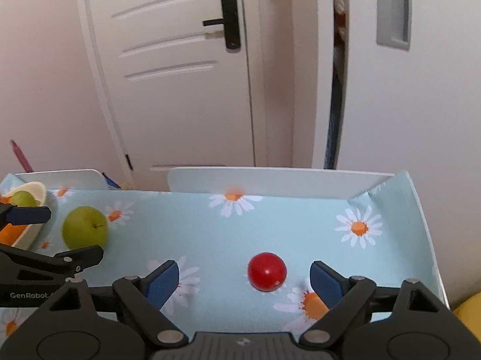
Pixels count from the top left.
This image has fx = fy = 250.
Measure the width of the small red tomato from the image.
0.032 meters.
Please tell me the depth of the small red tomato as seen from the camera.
0.190 meters.
